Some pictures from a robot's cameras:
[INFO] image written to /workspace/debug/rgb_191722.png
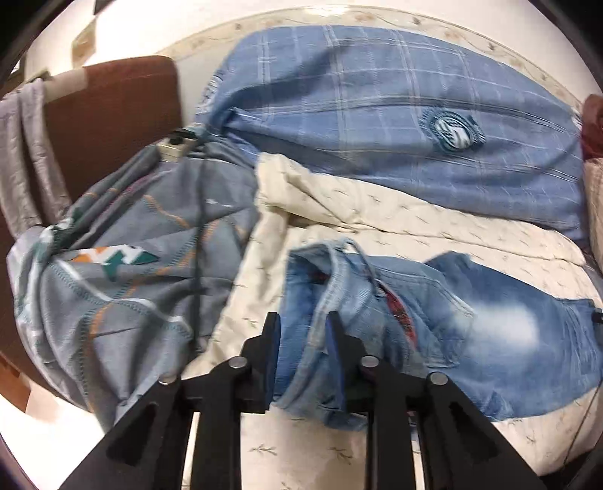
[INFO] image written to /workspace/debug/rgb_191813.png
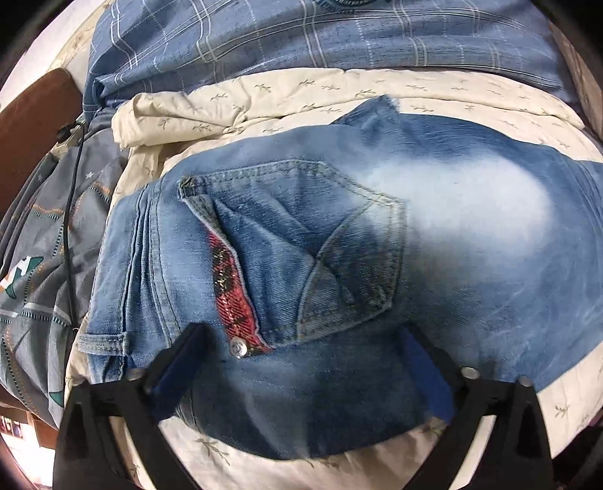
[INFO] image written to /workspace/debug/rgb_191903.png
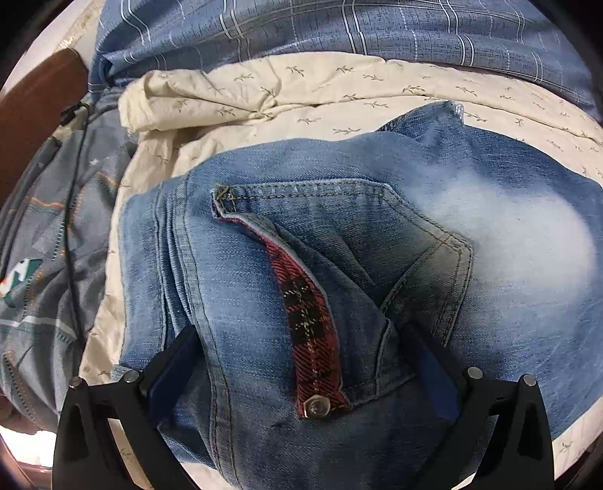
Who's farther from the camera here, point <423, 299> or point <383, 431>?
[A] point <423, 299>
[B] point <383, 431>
A
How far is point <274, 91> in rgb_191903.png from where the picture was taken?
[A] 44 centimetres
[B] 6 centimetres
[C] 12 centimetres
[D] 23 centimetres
D
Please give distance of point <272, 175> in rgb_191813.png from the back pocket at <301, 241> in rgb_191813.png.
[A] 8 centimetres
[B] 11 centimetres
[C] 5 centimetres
C
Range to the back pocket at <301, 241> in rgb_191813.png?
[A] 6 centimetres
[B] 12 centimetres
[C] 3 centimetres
B
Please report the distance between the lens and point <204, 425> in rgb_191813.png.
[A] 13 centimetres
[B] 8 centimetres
B
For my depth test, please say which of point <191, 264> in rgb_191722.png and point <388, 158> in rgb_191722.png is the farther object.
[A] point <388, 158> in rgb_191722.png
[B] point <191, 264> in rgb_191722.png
A
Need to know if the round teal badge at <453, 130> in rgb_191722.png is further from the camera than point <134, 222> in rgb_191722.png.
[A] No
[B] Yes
B
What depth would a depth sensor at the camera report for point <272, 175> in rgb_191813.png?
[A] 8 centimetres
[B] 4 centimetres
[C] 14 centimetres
C
